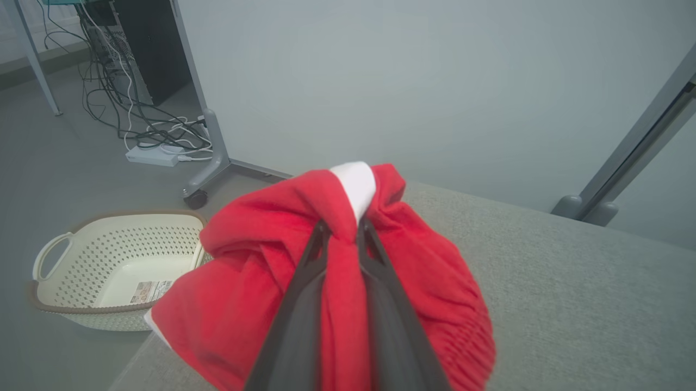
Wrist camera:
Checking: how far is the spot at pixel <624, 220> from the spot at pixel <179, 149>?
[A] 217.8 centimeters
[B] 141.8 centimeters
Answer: B
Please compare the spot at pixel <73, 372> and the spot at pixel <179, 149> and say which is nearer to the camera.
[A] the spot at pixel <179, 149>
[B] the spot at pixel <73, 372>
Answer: B
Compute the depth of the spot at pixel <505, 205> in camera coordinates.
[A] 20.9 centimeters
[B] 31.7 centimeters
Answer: B
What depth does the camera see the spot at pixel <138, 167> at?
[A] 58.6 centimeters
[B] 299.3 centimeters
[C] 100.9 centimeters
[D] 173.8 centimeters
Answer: C
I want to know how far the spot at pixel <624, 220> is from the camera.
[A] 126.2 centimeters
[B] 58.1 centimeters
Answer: B
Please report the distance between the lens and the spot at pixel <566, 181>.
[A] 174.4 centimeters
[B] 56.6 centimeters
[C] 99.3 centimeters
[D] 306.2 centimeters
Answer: B
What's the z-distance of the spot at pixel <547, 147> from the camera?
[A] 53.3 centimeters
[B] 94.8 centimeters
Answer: A
